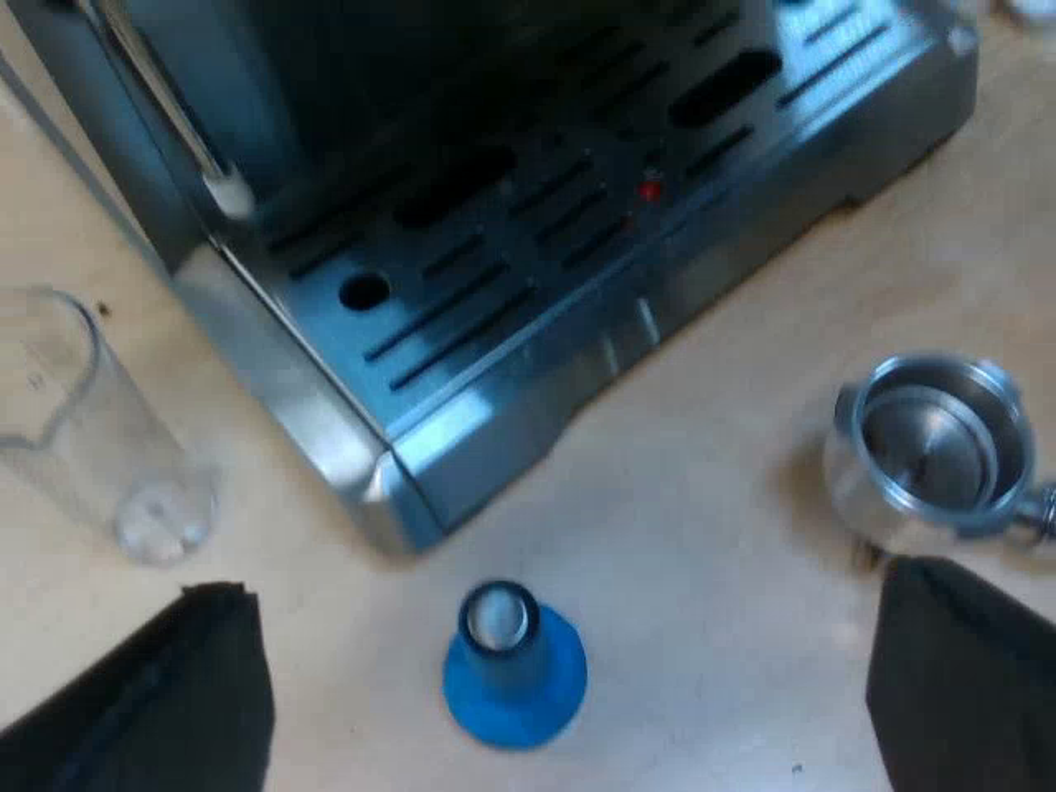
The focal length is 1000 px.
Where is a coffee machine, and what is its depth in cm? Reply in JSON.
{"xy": [578, 213], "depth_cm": 38.0}
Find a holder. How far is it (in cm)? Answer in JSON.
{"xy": [933, 446], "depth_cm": 34.3}
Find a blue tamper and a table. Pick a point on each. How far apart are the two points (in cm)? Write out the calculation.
Blue tamper: pixel (512, 669), depth ~ 30.1 cm
Table: pixel (710, 545), depth ~ 37.8 cm
Difference in the image plane ~ 7.8 cm
Depth difference = 37.8 - 30.1 = 7.7 cm
Distance = sqrt(difference in the image plane**2 + depth difference**2) = sqrt(7.8**2 + 7.7**2) = 11.0 cm
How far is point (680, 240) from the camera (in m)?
0.38
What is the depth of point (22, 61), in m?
0.36
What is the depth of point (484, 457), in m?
0.36
